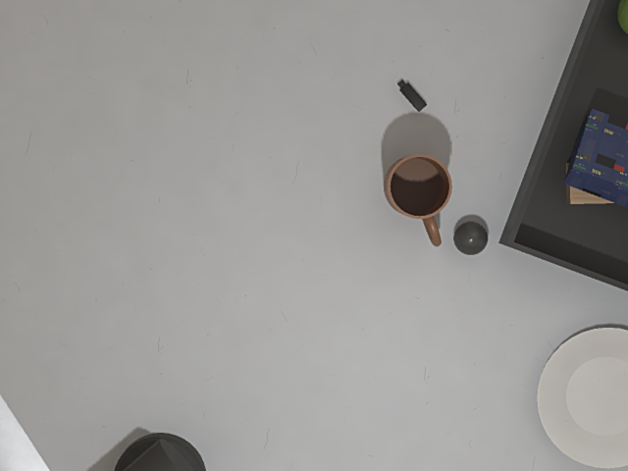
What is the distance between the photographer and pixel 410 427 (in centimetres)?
196.1

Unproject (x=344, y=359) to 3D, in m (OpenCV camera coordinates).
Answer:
(0.036, 0.145, 1.958)

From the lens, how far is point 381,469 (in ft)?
6.440

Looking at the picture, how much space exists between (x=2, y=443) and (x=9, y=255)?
604 mm

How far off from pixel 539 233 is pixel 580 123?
0.447 ft

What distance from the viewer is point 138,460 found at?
1861 mm

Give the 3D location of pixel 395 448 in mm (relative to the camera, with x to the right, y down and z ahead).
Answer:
(96, 250, 1962)

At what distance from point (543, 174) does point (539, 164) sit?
0.074 metres

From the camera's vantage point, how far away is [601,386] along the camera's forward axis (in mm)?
1955

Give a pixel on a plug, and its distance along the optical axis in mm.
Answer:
(411, 95), 1939 mm

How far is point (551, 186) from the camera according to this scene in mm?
1948

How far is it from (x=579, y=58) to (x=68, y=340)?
67.1 centimetres

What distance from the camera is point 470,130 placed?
194.9cm

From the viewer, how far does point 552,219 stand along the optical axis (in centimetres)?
194.9

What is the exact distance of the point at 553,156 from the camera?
1.947 m
